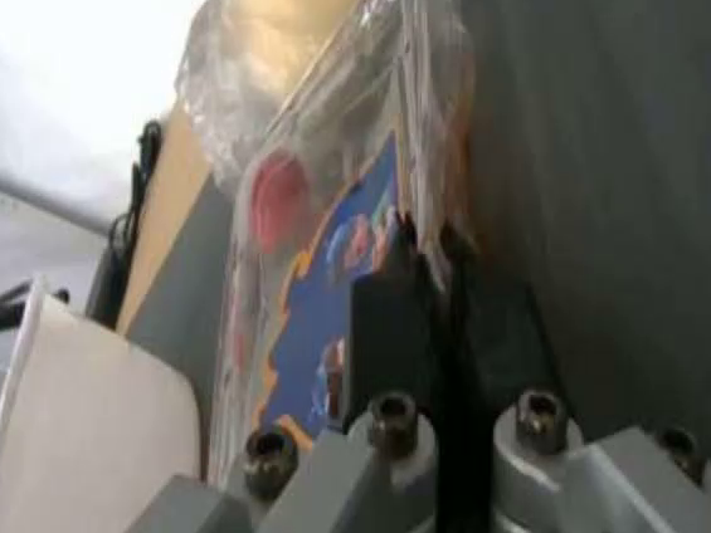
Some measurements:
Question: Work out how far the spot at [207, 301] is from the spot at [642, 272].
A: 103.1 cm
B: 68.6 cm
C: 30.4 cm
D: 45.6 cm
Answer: C

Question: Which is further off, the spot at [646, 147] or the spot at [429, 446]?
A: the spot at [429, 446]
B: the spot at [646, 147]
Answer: B

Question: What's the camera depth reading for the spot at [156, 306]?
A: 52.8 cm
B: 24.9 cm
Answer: A

